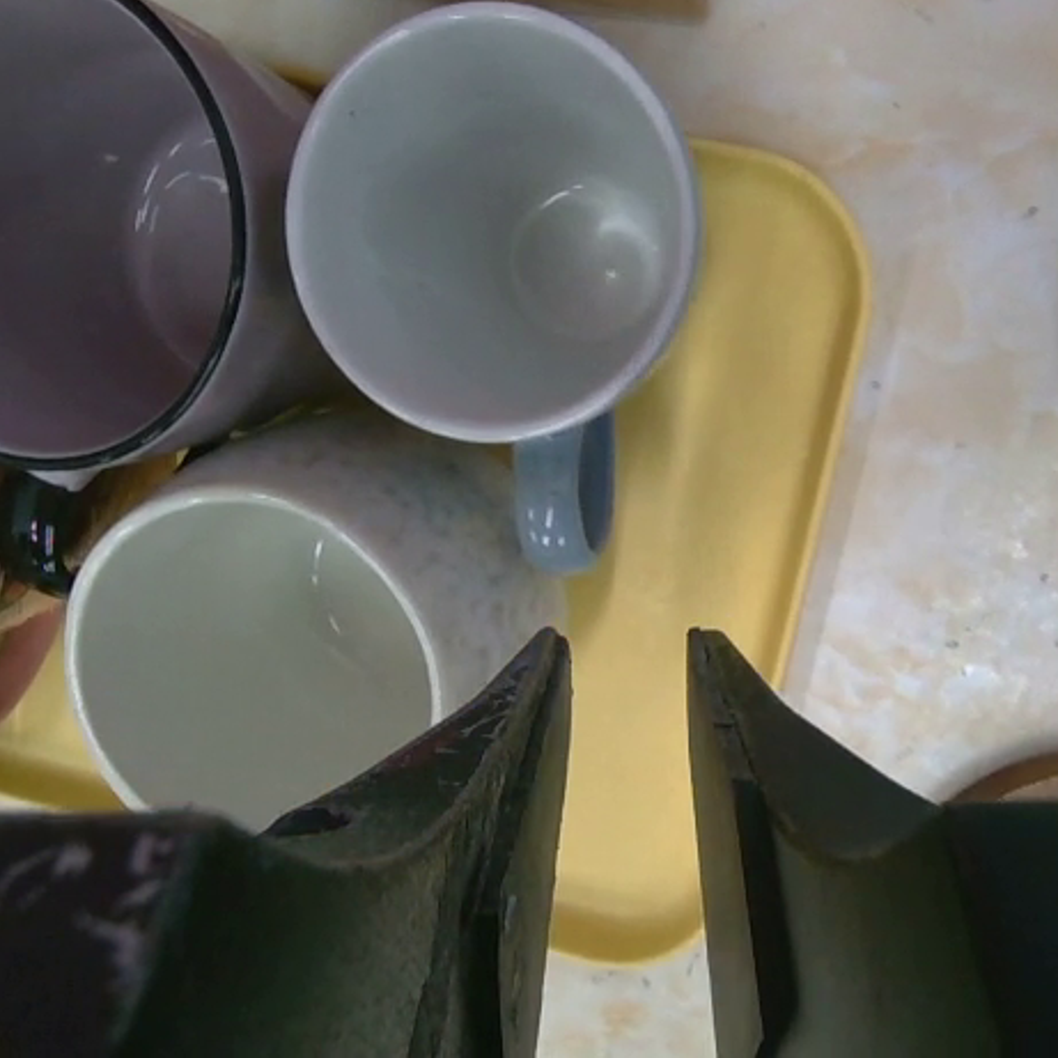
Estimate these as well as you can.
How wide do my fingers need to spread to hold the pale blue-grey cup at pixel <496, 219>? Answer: 7 cm
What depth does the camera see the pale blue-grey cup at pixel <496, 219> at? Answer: 20 cm
